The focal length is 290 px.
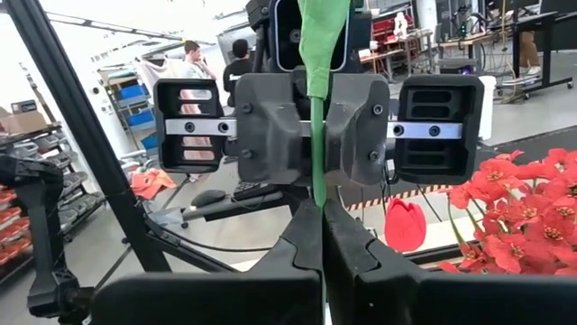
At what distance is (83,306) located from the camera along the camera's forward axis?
2.062ft

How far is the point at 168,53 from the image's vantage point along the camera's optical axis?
188.33 inches

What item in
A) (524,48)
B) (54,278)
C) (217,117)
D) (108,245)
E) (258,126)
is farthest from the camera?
(524,48)

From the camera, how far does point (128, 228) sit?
1.711 ft

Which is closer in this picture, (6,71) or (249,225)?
(249,225)

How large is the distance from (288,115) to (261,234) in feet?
7.78

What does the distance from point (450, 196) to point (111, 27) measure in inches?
209.78

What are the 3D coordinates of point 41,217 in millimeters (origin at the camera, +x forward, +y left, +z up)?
(604, 527, -112)

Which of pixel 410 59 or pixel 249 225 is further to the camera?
pixel 410 59

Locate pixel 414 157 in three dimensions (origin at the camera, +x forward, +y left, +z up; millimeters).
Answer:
(165, -69, 4)

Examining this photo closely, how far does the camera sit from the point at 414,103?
15.8 cm

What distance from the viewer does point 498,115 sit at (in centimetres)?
371.4

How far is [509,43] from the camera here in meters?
4.41

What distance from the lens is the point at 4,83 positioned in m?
3.24

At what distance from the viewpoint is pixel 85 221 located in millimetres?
3745

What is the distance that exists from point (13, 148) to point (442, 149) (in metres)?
4.27

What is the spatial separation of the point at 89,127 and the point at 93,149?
0.04 meters
